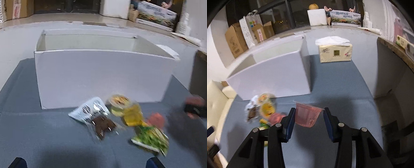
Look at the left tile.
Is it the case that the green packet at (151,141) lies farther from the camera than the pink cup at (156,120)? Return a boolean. false
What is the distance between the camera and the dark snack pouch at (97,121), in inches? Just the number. 9.6
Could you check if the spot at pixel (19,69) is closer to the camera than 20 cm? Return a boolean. false
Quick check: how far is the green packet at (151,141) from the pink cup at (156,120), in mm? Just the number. 51
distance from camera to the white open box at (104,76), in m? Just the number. 0.261
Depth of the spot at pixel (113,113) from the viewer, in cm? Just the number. 28.1
